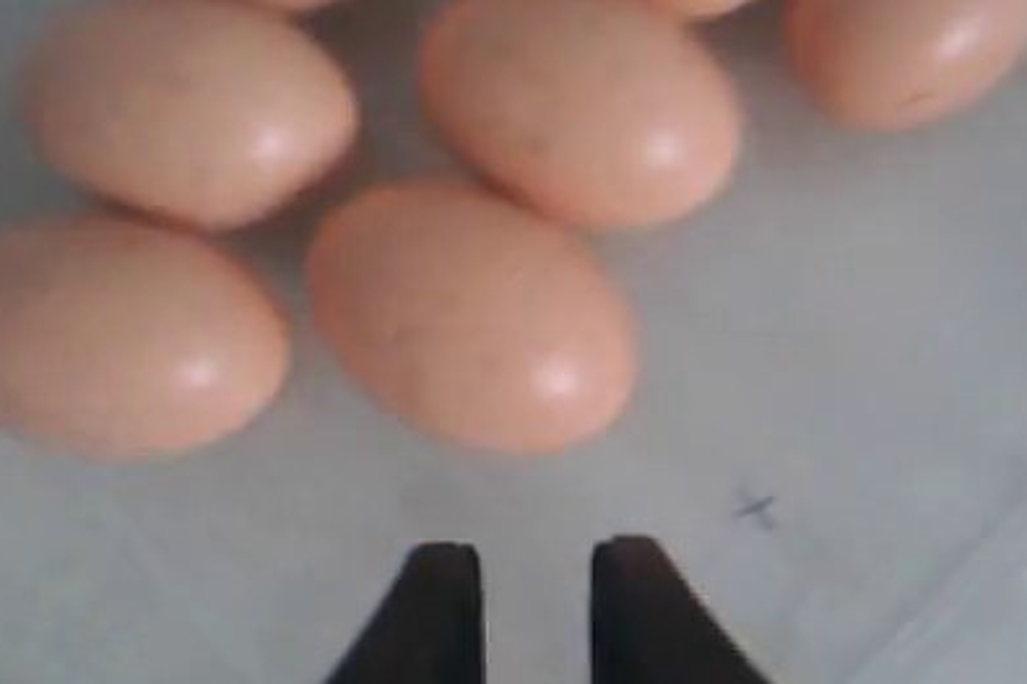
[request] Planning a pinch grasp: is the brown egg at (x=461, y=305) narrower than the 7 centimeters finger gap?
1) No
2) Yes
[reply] 2) Yes
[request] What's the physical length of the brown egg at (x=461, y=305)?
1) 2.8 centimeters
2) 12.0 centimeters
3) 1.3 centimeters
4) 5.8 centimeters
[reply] 4) 5.8 centimeters
